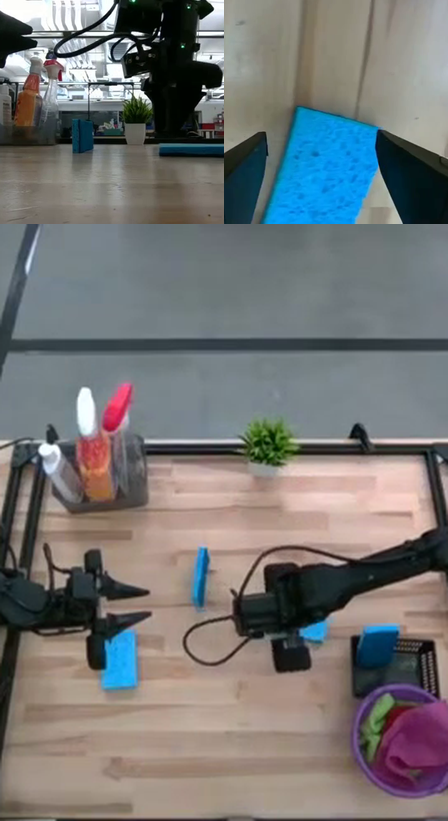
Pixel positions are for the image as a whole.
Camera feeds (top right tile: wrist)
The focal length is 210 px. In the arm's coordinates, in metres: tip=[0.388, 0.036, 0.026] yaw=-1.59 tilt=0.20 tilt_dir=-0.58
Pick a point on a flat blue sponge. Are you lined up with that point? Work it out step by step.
Flat blue sponge: pixel (322, 167)
Going straight down, the gripper lands at: (317, 128)
Gap right in the picture ≈ 0.005 m
Gap up in the picture ≈ -0.028 m
Picture right, in the arm's axes = (cos(yaw), sin(yaw)) = (cos(-1.59), sin(-1.59)) = (-0.019, -1.000)
Picture up, in the arm's axes = (-sin(yaw), cos(yaw)) = (1.000, -0.019)
Move = gap right × picture right + gap up × picture up = 0.005 × (-0.019, -1.000) + (-0.028) × (1.000, -0.019) = (-0.028, -0.004) m
Target = tip + move = (0.388, 0.036) + (-0.028, -0.004) = (0.360, 0.032) m
Distance to move = √((-0.028)² + (-0.004)²) = 0.028 m
Lined up (within 0.02 m)? 0.028 ≥ 0.02, so no
